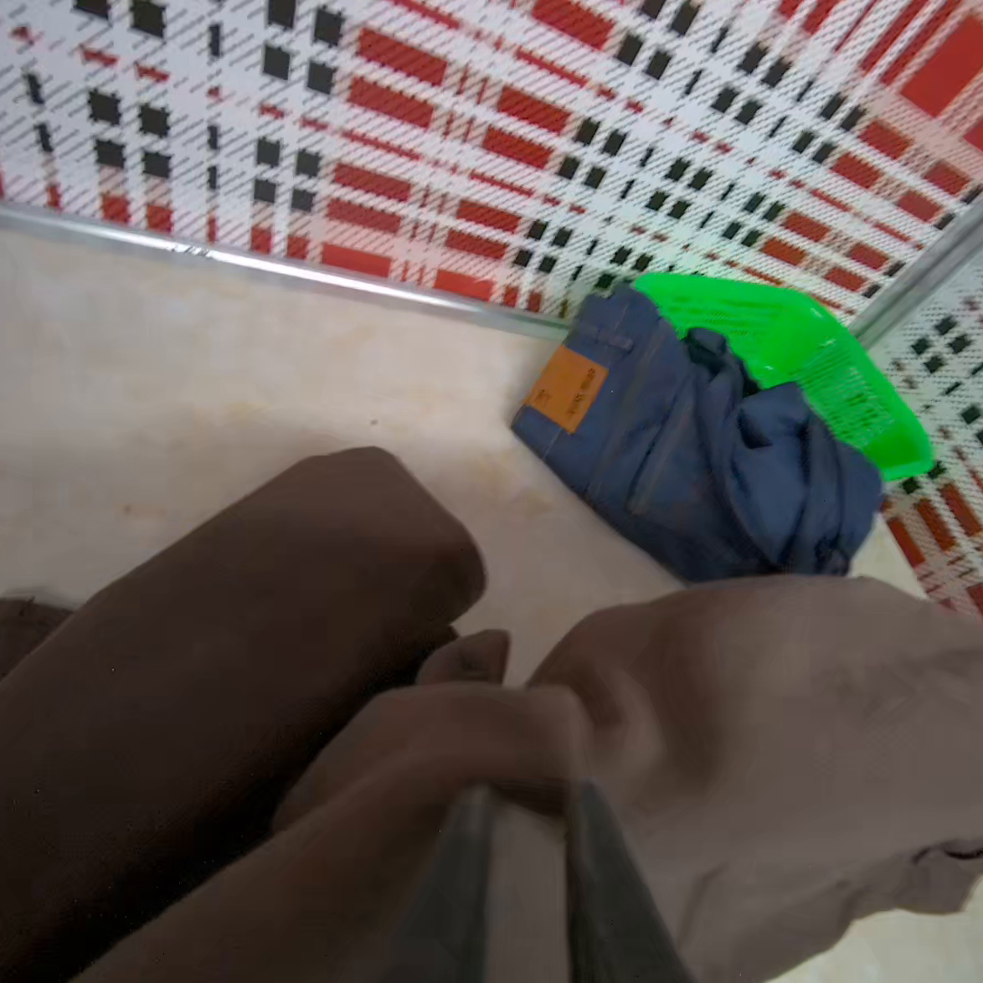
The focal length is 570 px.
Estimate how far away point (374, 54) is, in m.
0.428
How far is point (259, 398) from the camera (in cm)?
42.1
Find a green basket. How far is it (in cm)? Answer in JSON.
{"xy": [791, 340], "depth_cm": 77.0}
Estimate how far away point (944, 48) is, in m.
0.514
